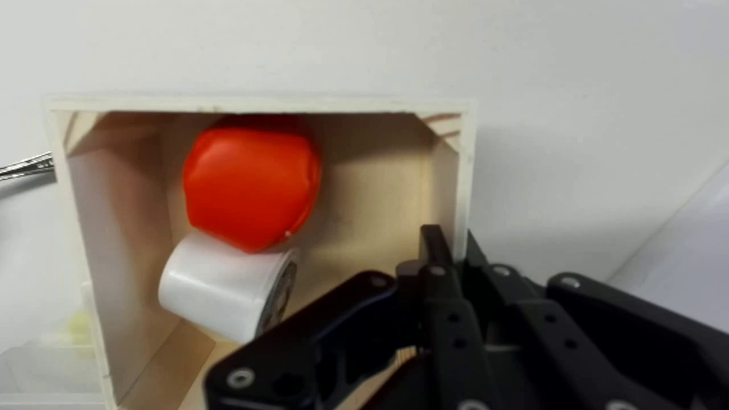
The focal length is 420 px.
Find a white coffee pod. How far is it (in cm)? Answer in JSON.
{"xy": [217, 287], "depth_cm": 15.3}
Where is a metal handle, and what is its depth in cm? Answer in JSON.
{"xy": [32, 165], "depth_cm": 25.6}
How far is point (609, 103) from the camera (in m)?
0.245
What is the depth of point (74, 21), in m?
0.225
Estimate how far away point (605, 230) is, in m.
0.279
